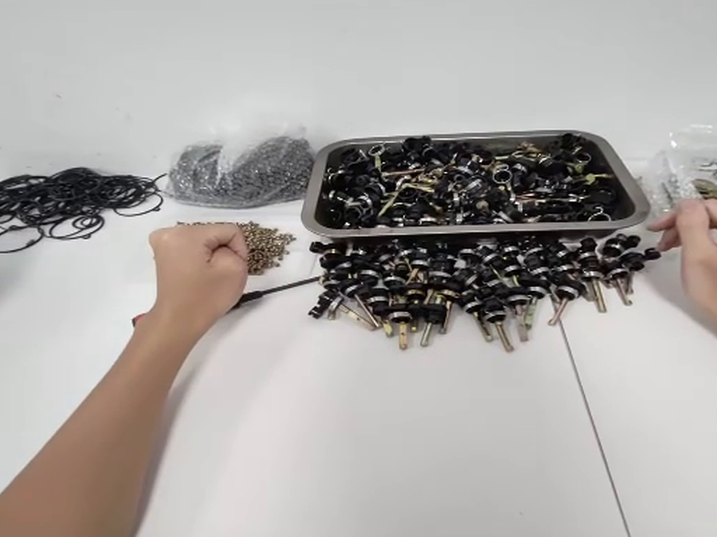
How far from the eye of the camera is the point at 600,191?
0.415m

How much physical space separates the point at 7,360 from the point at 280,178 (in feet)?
1.111

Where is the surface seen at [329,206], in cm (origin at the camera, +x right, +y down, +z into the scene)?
(-2.7, -8.0, 45.5)

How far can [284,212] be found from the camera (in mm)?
497

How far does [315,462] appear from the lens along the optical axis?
258 millimetres

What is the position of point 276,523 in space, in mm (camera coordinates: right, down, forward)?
(-48, 195, 236)

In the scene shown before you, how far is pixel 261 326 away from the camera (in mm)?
365

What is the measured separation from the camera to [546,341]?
32.0 cm

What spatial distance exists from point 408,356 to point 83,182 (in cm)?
47.1

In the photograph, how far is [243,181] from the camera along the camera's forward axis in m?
0.454

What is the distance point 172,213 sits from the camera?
51.8 centimetres

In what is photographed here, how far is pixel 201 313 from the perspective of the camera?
29.6 centimetres

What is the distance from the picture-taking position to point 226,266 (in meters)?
0.299

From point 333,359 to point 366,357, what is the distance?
26mm

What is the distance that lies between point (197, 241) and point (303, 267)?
0.139 meters

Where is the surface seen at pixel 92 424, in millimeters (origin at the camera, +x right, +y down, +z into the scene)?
(-154, 121, 257)
